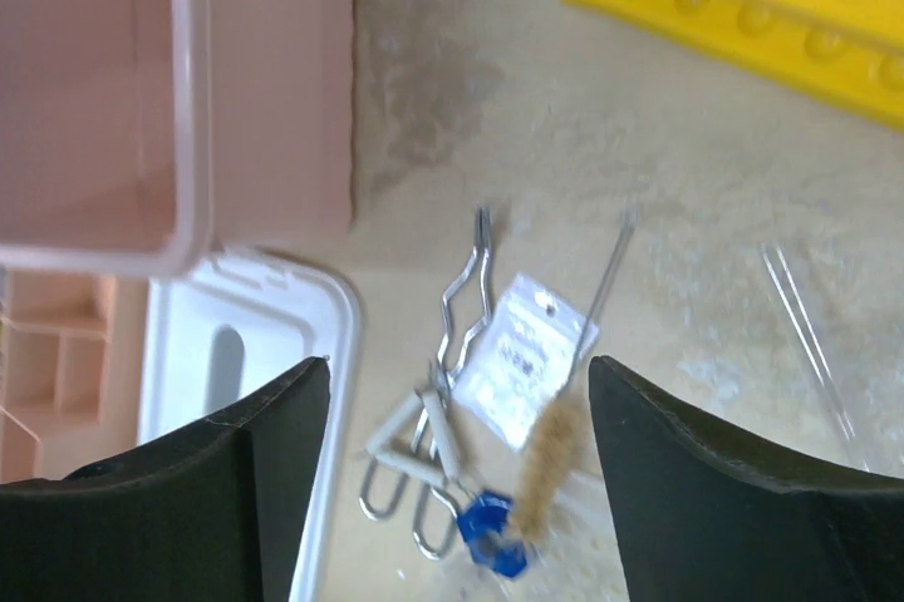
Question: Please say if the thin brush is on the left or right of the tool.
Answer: Right, that's it.

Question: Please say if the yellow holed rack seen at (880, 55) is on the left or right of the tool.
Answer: Right, that's it.

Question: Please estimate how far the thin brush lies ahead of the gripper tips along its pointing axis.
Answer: 5.8 centimeters ahead.

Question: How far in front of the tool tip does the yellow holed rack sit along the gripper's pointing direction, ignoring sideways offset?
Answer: 14.3 centimeters from the fingertips.

